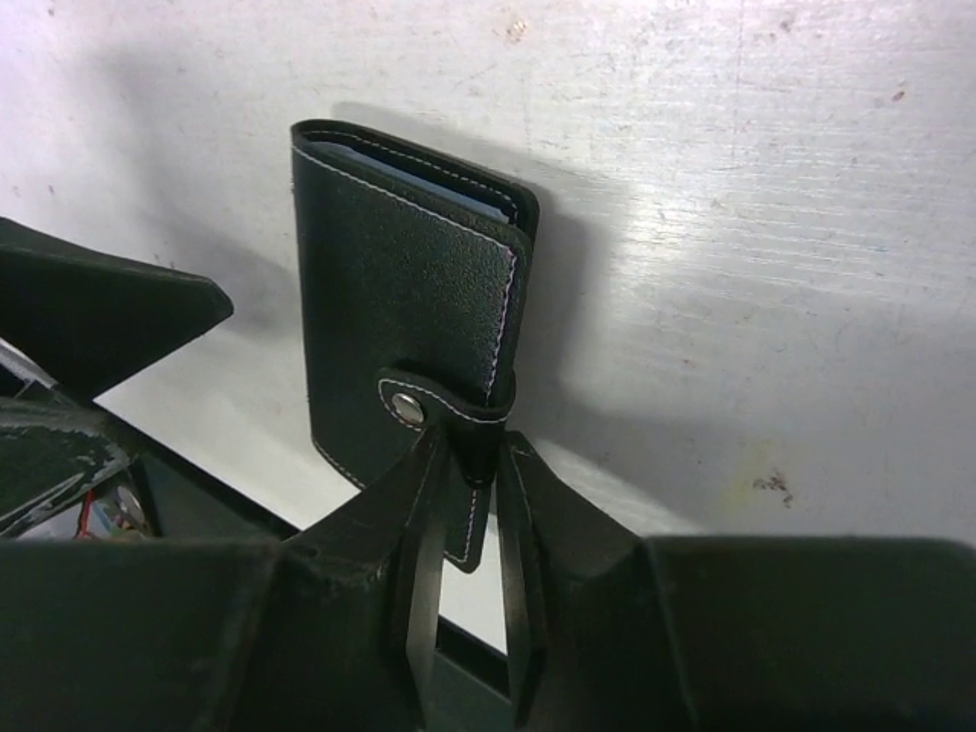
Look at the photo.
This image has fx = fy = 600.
(1) Please find the distance between the card holder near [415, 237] and the gripper's fingertips. Give it in mm.
Solution: roughly 52mm
